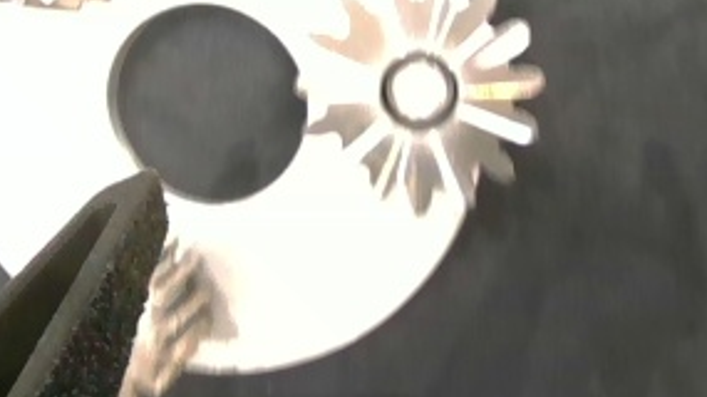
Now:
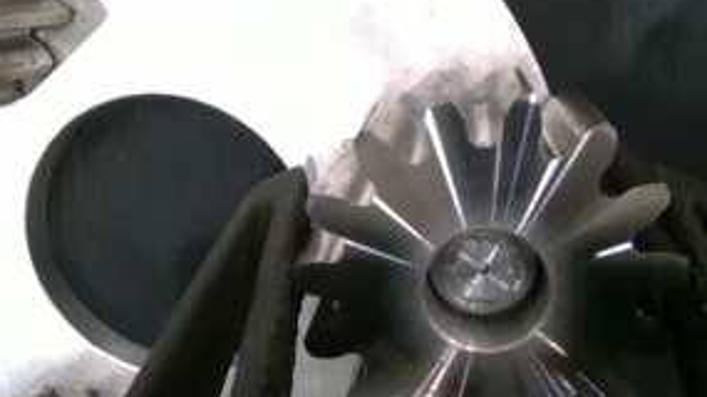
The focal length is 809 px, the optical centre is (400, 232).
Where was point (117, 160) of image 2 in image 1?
[171, 54]
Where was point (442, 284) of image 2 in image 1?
[391, 92]
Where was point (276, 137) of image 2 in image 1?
[284, 34]
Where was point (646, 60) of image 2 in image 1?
out of view
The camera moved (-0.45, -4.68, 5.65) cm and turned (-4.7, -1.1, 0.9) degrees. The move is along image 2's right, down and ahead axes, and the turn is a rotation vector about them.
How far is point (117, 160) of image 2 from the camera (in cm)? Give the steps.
Same point in image 1: (171, 54)
Lens distortion: small
Corrected for the turn = (171, 54) rotated by (4.7, 1.1, -0.9) degrees = (180, -12)
Shift in y = -12 − 160 = -172 px
Pixels from centre = -12 − 232 = -244 px
Depth = (focal length × move down − pixels from centre × move ahead) ÷ shift = (809 × (-4.68) − (-244) × 5.65) ÷ (-172) = (-3786.12 − (-1378.6)) ÷ (-172) = -2407.52 ÷ (-172) = 14.0 cm
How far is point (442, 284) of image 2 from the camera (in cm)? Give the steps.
Same point in image 1: (391, 92)
Lens distortion: small
Corrected for the turn = (391, 92) rotated by (4.7, 1.1, -0.9) degrees = (404, 23)
Shift in y = 23 − 284 = -261 px
Pixels from centre = 23 − 232 = -209 px
Depth = (focal length × move down − pixels from centre × move ahead) ÷ shift = (809 × (-4.68) − (-209) × 5.65) ÷ (-261) = (-3786.12 − (-1180.85)) ÷ (-261) = -2605.27 ÷ (-261) = 10.0 cm
